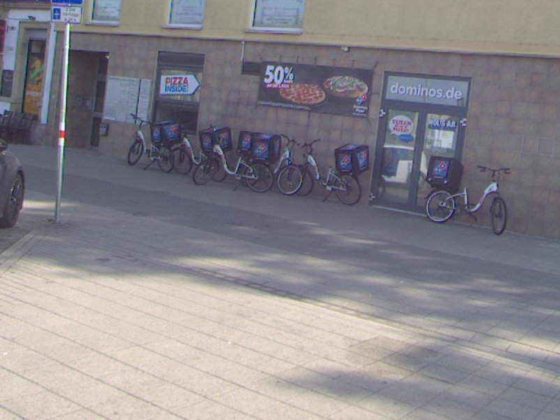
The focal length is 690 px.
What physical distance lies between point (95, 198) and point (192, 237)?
3.38m

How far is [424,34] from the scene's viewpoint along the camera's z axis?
13.6 metres

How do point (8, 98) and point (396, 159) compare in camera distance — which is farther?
point (8, 98)

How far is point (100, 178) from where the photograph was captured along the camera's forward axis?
14.6 metres

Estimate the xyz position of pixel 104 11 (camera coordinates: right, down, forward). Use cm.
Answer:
(-486, -534, 1933)

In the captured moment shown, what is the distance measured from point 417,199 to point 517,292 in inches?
248

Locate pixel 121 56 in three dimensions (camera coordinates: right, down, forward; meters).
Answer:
(-4.25, -4.02, 18.86)

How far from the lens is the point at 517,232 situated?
1272cm

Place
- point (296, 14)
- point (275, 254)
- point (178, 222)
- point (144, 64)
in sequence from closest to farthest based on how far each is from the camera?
1. point (275, 254)
2. point (178, 222)
3. point (296, 14)
4. point (144, 64)

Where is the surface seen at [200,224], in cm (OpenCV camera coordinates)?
(-115, 19, 1033)

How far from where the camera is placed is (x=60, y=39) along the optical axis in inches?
797

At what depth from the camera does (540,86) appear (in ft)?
40.5

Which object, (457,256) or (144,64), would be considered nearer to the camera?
(457,256)

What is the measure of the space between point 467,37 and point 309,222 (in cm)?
491

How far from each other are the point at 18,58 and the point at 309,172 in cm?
1153

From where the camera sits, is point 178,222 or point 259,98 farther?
point 259,98

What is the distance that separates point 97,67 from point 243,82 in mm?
6884

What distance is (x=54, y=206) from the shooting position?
10.7 m

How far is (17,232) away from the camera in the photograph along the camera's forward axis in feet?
27.7

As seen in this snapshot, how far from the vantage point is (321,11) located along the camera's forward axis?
15024 mm

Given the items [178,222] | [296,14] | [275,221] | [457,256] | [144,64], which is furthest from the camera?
[144,64]

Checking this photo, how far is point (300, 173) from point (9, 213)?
7229mm

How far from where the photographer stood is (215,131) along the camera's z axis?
1468 centimetres
